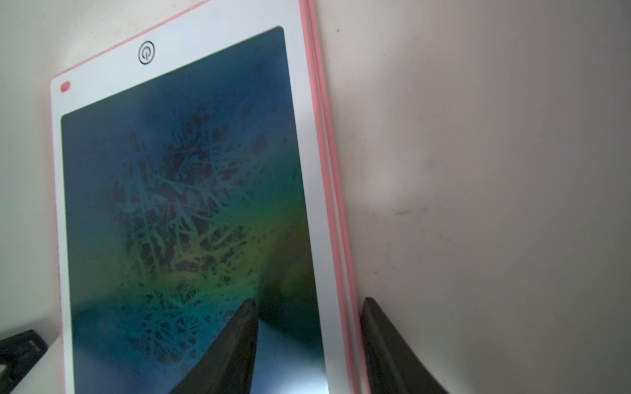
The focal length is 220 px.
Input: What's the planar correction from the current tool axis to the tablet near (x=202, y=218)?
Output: Left by 0.053 meters, then up by 0.030 meters.
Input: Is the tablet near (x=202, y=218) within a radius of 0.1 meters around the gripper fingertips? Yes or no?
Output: Yes.
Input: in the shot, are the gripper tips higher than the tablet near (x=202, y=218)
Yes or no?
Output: No.
